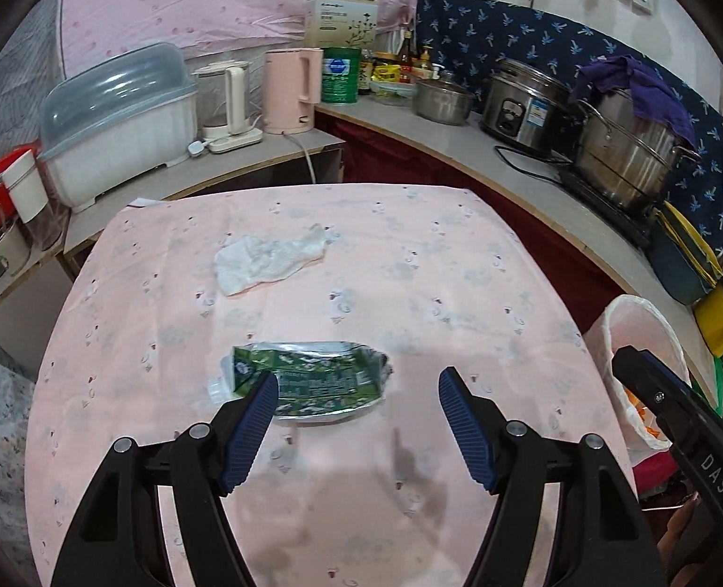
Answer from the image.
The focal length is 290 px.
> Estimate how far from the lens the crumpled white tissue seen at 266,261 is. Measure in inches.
11.1
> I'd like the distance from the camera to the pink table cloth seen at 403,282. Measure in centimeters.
31.2
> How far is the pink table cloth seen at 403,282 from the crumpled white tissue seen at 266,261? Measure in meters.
0.146
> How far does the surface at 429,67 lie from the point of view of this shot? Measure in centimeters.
82.7
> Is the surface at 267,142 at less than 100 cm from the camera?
Yes.
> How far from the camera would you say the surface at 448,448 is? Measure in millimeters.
199
